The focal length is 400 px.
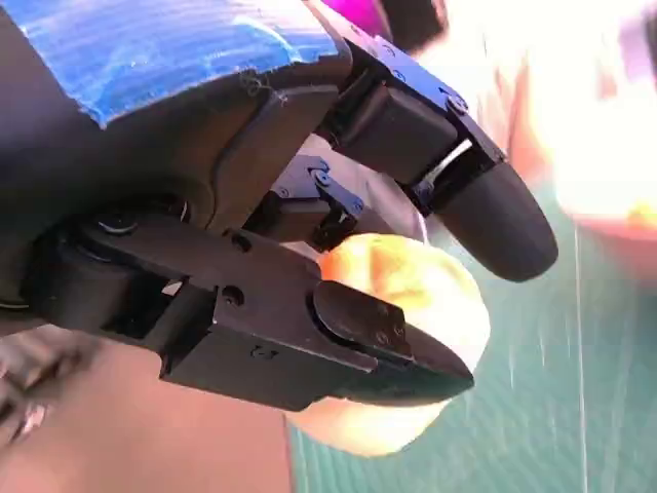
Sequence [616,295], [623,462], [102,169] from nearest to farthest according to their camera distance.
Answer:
[102,169], [623,462], [616,295]

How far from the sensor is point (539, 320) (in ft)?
0.996

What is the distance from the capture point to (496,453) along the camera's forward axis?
0.235 metres

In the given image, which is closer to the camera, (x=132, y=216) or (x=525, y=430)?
(x=132, y=216)

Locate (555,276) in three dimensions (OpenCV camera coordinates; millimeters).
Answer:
(191, 23, 334)

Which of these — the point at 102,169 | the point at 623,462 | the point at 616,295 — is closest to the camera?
the point at 102,169

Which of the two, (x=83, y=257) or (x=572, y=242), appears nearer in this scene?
(x=83, y=257)

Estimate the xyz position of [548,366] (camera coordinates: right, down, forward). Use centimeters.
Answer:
(14.8, 7.8, 26.7)

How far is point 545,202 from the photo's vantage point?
17.28 inches

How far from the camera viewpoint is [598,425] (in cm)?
21.9

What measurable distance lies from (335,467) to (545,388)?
0.152m

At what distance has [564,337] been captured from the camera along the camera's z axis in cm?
27.9

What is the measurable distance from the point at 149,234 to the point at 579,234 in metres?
0.396

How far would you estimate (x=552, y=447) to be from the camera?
8.76 inches

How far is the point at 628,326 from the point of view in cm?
26.1

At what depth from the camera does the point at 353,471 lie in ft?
0.901

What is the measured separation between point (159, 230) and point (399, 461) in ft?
0.840

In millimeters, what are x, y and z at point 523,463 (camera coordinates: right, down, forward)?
(110, 120, 223)

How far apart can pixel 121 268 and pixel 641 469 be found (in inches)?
9.84

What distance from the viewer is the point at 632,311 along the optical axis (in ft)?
0.881

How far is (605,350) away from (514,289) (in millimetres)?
98

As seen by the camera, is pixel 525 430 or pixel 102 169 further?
pixel 525 430

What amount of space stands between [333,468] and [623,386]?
192 mm
